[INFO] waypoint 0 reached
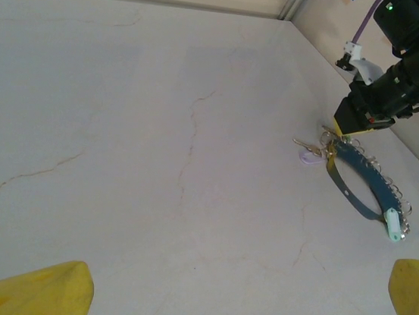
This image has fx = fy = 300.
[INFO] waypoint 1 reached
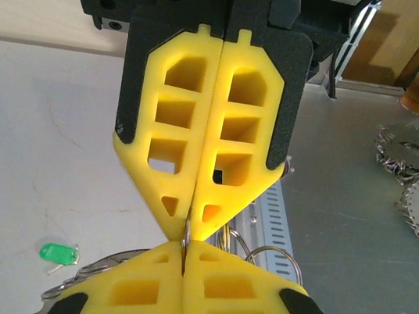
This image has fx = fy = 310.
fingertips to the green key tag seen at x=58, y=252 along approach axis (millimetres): 225
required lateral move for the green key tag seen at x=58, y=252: left
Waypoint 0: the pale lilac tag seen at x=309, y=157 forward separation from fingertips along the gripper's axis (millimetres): 357
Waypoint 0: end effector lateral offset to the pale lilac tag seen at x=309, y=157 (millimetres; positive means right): 112
